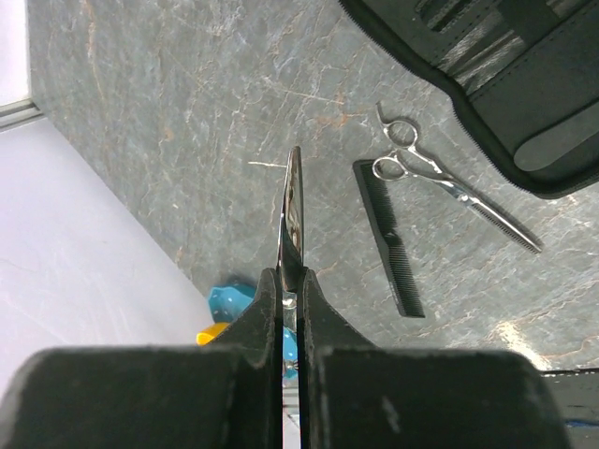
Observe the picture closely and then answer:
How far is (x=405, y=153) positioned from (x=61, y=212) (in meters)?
0.65

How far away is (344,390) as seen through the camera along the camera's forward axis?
3.6cm

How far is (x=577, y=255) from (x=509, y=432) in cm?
30.1

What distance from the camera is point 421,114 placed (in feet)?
0.90

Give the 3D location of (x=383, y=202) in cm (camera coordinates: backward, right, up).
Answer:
(-33.5, 7.8, 2.1)

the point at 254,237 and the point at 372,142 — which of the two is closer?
the point at 372,142

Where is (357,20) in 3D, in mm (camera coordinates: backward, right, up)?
(-250, 41, 141)

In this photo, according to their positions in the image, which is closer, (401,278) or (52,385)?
(52,385)

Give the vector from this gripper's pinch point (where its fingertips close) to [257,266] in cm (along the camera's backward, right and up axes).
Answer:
(-36.9, -5.4, -3.7)

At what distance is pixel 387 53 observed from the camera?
264 mm

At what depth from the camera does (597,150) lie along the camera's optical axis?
0.21 m

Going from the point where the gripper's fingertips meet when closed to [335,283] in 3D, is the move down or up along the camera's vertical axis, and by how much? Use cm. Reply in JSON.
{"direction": "down", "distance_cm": 5.0}

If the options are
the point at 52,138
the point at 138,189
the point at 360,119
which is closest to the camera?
the point at 360,119

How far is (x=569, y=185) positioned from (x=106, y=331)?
69.0cm

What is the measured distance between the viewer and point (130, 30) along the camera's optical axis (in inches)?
15.93

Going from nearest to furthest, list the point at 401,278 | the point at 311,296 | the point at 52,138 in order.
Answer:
1. the point at 311,296
2. the point at 401,278
3. the point at 52,138

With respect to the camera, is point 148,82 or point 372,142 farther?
point 148,82

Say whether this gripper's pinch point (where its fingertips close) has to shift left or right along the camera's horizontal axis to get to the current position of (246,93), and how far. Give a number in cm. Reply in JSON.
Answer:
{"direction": "left", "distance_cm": 4.8}

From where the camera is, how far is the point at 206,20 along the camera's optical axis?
33.9 cm

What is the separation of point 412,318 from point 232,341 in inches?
14.03

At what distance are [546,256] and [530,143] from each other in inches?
3.92

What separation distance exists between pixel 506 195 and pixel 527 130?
0.06 metres

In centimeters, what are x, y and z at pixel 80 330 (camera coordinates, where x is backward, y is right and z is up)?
(-62.2, -37.2, -18.1)

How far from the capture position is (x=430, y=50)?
0.23 metres

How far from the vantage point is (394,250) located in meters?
0.36

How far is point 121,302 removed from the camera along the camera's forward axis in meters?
0.67

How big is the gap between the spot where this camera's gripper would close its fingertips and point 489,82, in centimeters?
18.8
